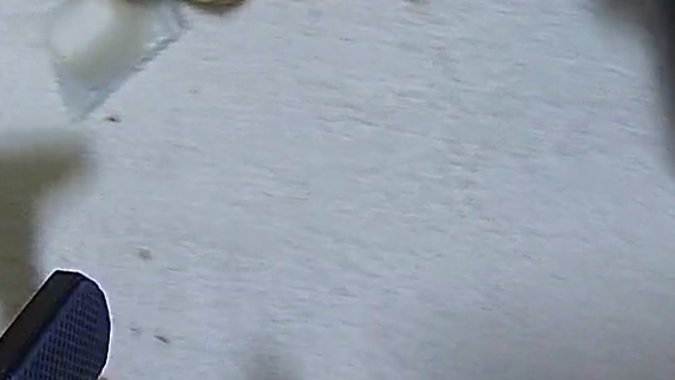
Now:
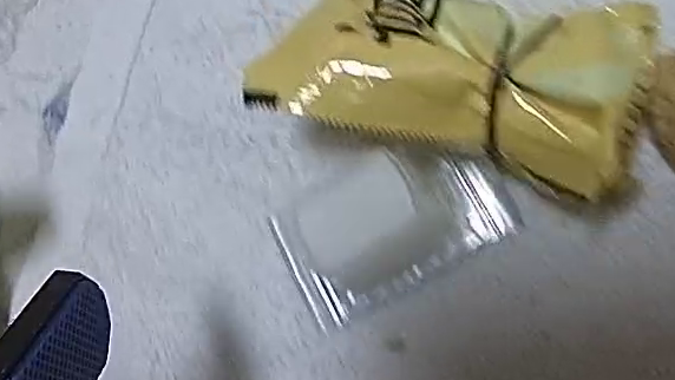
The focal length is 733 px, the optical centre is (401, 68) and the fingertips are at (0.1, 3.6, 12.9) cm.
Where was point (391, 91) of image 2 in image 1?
out of view
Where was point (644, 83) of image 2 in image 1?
out of view
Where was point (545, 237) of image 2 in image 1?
[196, 30]
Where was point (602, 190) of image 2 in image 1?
out of view
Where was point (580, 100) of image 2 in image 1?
out of view
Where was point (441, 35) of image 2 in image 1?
out of view
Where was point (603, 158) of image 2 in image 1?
out of view
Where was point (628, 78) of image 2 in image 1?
out of view
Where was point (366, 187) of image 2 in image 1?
[87, 8]
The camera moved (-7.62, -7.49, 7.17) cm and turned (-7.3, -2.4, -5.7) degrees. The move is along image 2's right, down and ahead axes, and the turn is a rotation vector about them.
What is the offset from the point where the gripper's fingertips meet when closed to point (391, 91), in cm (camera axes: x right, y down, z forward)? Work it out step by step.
Same point in image 1: out of view, so can't triangulate
Depth by eye: about 12.7 cm
Right of the camera = (x - centre x) * depth / focal length = (391 - 401) * 12.7 / 733 = -0.2 cm
Down from the camera = (y - centre y) * depth / focal length = (91 - 68) * 12.7 / 733 = 0.4 cm
Offset = (right, down, depth) - fingertips = (-0.2, 0.4, 12.7) - (0.1, 3.6, 12.9) = (-0.3, -3.2, -0.2) cm
Between the fingers? no
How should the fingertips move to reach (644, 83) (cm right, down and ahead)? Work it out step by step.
Same point in image 1: out of view, so can't triangulate
Depth by eye: about 12.5 cm
Right of the camera: about 4.3 cm
Down from the camera: about 0.3 cm
Offset = (right, down, depth) - fingertips = (4.3, 0.3, 12.5) - (0.1, 3.6, 12.9) = (4.2, -3.3, -0.4) cm
Between the fingers? no
